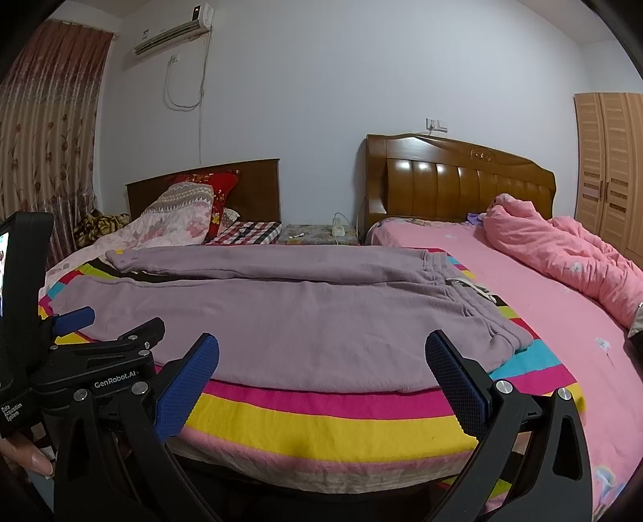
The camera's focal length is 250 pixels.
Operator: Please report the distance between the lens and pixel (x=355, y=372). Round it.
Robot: about 26 cm
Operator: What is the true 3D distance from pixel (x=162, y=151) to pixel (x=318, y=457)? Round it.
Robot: about 228 cm
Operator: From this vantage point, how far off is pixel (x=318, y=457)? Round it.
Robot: about 16 cm
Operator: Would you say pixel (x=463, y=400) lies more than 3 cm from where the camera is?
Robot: yes
